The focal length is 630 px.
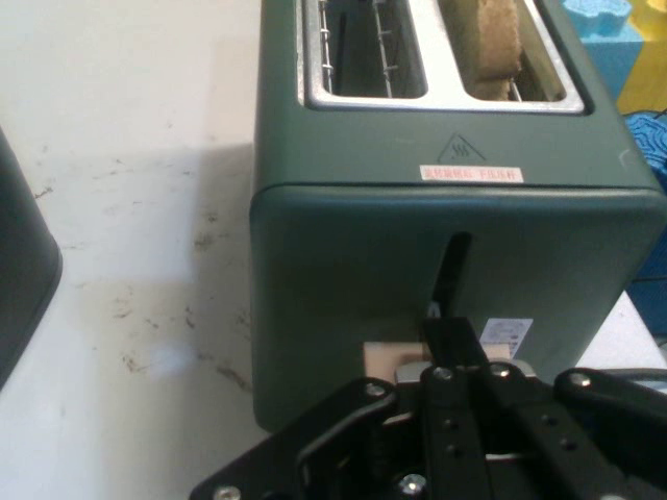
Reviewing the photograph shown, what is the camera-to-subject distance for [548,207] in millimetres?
185

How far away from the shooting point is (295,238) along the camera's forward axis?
0.185 m

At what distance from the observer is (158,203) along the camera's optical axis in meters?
0.386

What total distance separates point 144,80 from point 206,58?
5.3cm

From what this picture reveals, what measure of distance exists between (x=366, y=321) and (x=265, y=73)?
0.303ft

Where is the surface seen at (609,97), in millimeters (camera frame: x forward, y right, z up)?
(220, 95, 53)

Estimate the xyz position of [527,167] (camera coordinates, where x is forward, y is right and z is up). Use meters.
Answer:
(0.191, 0.058, 0.025)

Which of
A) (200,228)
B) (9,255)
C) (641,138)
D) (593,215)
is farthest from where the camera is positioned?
(641,138)

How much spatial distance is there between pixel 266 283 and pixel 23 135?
0.295 meters

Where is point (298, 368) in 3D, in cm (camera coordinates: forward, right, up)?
(24.0, -1.4, -4.5)

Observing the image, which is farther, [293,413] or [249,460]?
[293,413]

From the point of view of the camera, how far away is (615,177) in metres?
0.191

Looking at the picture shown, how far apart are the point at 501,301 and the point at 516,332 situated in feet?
0.071

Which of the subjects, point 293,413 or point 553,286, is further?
point 293,413

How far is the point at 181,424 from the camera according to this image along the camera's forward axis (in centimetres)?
29.5

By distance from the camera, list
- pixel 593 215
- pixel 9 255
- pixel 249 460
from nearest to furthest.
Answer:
1. pixel 249 460
2. pixel 593 215
3. pixel 9 255

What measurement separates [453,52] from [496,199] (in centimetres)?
7.3

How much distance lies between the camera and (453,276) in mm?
206

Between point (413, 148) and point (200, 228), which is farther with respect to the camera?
point (200, 228)

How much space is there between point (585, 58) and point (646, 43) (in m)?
0.956

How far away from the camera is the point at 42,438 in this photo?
0.939 ft

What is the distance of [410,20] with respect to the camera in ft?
0.800

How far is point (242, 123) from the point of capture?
443mm
